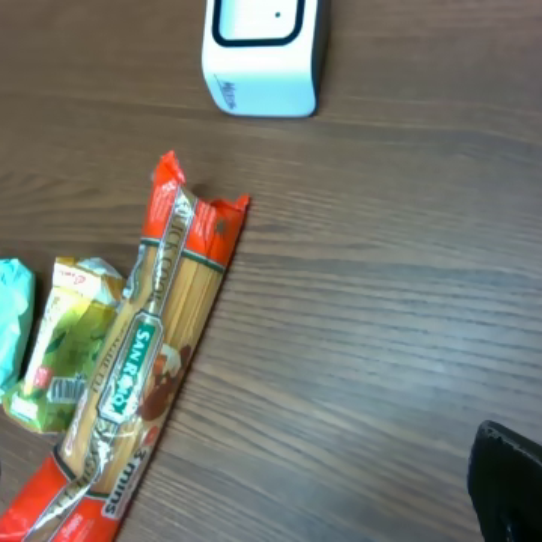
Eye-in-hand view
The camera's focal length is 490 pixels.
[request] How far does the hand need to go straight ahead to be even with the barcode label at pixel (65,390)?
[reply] It's 22.8 cm.
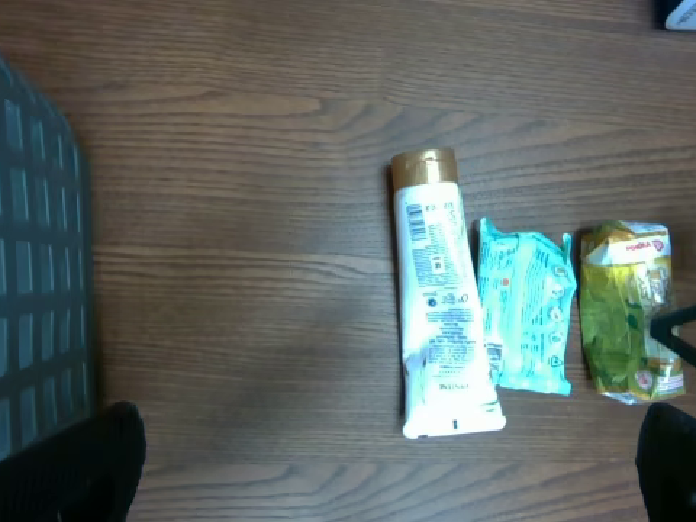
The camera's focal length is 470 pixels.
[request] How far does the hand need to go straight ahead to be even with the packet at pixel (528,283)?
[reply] It's 24.3 cm.
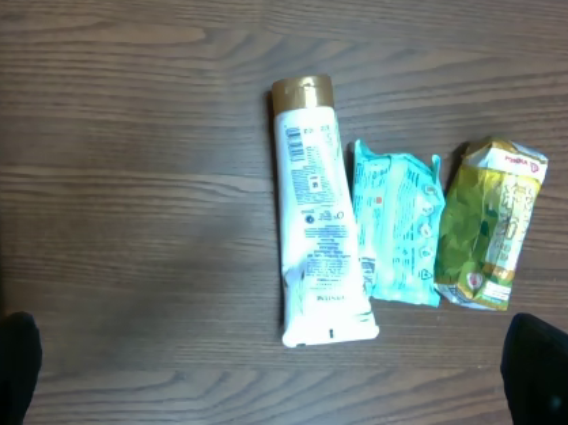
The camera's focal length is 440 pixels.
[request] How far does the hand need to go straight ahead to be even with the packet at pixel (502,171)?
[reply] It's 24.0 cm.
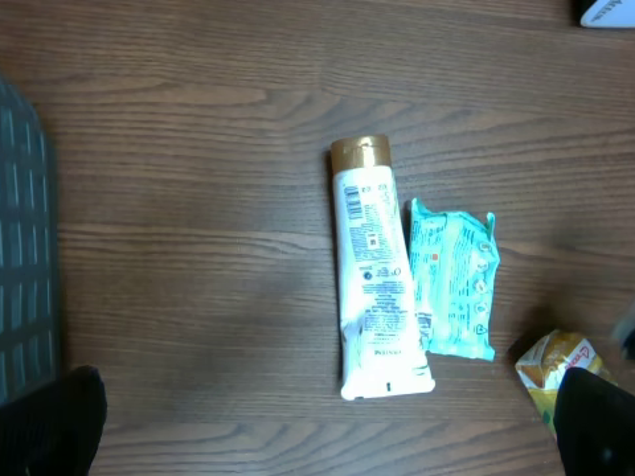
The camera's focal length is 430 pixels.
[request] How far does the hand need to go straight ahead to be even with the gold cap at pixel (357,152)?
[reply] It's 25.7 cm.
